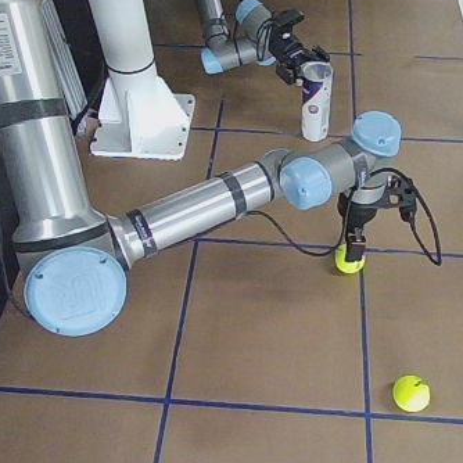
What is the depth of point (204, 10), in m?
1.495
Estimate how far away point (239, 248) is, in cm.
123.7
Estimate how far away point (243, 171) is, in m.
0.863
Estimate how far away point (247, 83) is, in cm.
160.7
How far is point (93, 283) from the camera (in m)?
0.619
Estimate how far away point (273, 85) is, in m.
1.602
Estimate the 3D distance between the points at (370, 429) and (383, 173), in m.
0.494
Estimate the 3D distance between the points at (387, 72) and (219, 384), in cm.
114.2
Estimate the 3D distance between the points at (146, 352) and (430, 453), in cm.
59.8
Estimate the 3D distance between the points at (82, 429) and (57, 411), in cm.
6.7
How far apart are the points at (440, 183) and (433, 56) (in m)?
0.583
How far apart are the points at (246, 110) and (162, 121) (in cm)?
25.4
